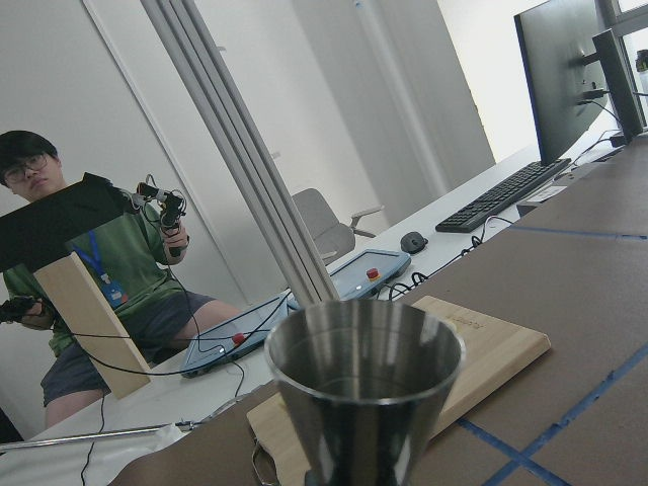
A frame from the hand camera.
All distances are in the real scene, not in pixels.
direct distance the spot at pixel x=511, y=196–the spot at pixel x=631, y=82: 0.382m.
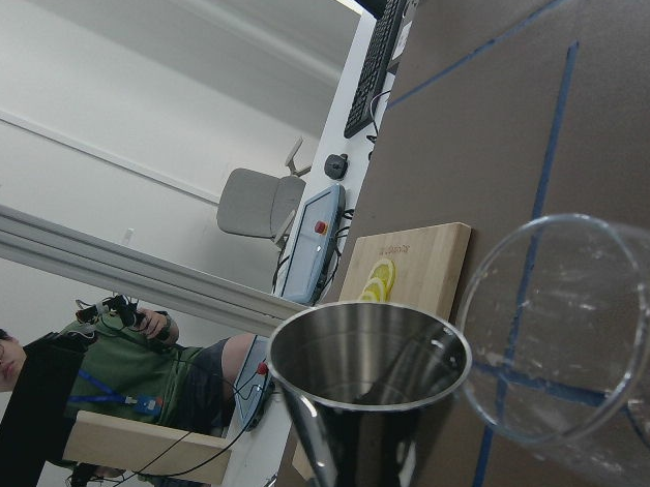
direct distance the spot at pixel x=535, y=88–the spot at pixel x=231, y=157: 2.374m.
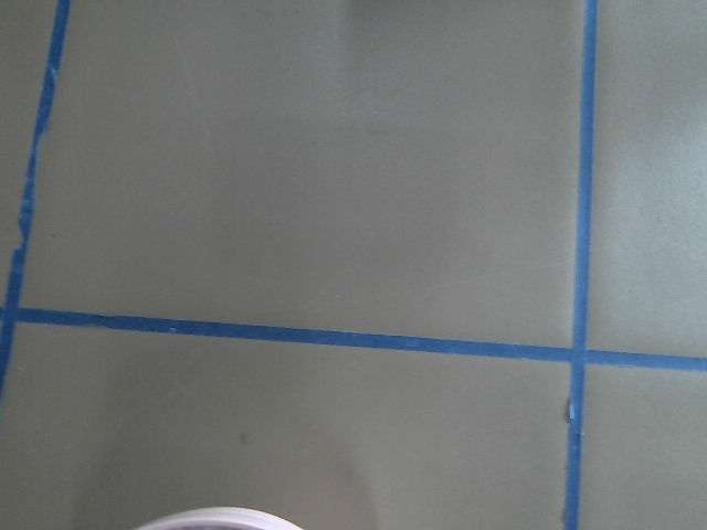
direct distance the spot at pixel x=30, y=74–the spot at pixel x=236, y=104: 0.153m.
